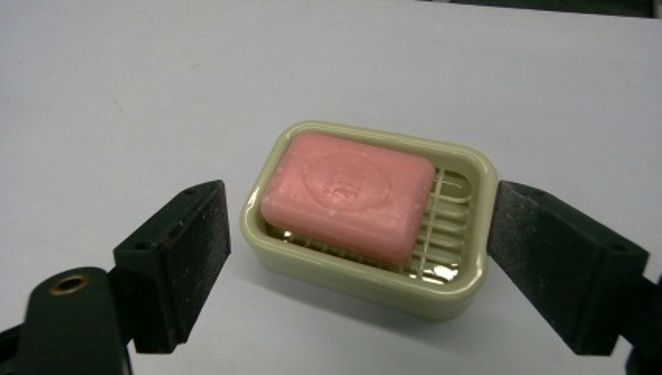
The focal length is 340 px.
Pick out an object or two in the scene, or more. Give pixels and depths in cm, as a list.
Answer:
- white table (117, 100): 28.9 cm

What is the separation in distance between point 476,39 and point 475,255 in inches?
7.63

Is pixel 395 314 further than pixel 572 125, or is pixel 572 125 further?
pixel 572 125

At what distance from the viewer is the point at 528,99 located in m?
0.23

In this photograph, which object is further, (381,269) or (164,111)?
(164,111)

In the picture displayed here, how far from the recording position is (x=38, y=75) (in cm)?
32.3

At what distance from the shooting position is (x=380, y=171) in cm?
16.4

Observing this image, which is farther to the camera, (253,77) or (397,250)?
(253,77)

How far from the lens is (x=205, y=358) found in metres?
0.17

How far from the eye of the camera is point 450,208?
181mm

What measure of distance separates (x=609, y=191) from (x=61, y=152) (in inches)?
14.91

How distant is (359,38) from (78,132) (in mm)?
245

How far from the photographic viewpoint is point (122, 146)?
0.26 meters

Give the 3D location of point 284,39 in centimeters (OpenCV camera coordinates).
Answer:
(-4.0, -13.1, 30.0)

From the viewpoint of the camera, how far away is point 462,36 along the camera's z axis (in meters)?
0.27

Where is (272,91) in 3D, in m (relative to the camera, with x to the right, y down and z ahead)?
(-0.046, -0.076, 0.268)

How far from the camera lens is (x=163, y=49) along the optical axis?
0.32 m

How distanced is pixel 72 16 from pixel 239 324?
0.40 m
